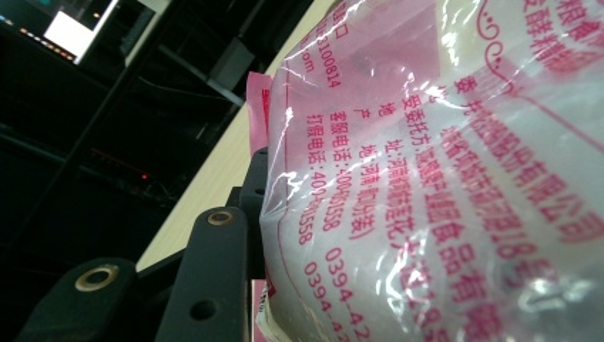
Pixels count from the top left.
farther from camera: the spot at x=198, y=96 than the bag at x=440, y=177? Answer in JSON.
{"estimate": true}

depth of the spot at x=527, y=163
(Unit: m) Answer in JSON.
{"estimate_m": 0.06}

Say which is more distant from the camera: the spot at x=107, y=136 or the spot at x=220, y=111. Answer in JSON.
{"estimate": "spot at x=220, y=111"}

Does the spot at x=110, y=237 sit beyond the 2 metres mark from the camera? Answer in JSON.
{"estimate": false}

In this photo, does the spot at x=74, y=117 lie less than 2.6 metres from the point the shot was taken from? Answer in JSON.
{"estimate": true}

